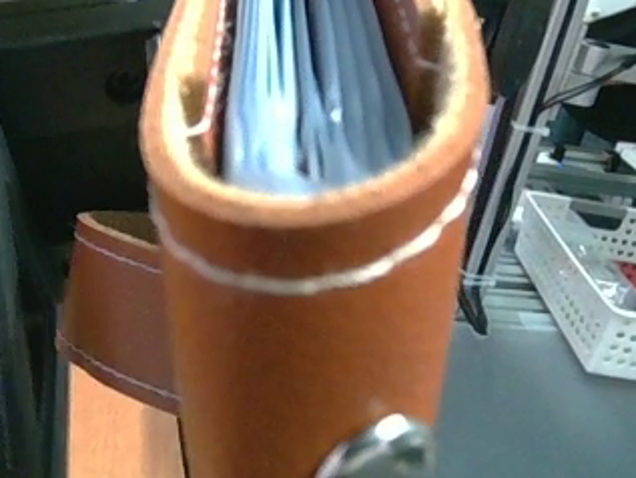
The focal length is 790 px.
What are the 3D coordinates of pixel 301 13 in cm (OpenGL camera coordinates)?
(-0.1, 1.8, -6.3)

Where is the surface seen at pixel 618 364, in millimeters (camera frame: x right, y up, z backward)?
(306, -128, -808)

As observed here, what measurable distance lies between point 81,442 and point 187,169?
0.61 m

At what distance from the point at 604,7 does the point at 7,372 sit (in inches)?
28.56

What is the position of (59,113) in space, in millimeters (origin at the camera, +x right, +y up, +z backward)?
(-45, 22, -135)

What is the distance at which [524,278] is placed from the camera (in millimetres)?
983

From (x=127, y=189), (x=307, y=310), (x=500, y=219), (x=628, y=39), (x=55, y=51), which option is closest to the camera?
(x=307, y=310)

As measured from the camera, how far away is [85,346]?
11.4 cm

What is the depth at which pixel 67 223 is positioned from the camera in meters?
0.15

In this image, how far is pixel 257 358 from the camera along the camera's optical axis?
0.136ft

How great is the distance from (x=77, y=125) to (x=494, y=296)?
32.81 inches

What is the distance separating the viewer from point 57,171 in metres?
0.14

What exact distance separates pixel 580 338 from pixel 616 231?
259 millimetres

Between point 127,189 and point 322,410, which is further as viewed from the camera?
point 127,189

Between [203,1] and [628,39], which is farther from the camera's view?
[628,39]

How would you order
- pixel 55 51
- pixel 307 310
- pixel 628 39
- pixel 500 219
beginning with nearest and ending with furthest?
pixel 307 310, pixel 55 51, pixel 628 39, pixel 500 219

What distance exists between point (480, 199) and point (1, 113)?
2.447ft

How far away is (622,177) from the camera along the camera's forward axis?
133.4cm

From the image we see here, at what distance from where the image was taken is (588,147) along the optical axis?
4.665 feet

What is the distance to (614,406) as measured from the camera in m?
0.79

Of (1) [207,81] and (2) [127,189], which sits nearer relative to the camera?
(1) [207,81]

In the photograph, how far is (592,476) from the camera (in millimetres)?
691
